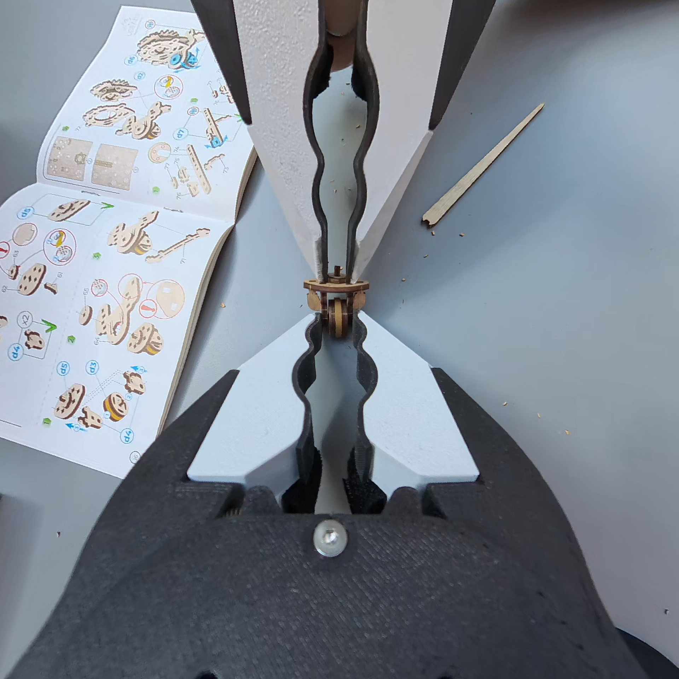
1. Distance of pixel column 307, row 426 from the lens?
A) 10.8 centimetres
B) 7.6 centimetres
B) 7.6 centimetres
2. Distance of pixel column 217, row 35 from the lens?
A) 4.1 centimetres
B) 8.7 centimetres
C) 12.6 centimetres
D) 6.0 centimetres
B) 8.7 centimetres
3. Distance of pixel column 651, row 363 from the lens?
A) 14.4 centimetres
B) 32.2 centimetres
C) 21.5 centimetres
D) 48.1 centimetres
A) 14.4 centimetres
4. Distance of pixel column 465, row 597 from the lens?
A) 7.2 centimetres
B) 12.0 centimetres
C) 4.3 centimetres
C) 4.3 centimetres
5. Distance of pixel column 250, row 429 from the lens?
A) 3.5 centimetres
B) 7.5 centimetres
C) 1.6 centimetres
B) 7.5 centimetres
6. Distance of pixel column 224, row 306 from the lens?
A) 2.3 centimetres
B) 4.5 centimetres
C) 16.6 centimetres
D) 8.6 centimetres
C) 16.6 centimetres
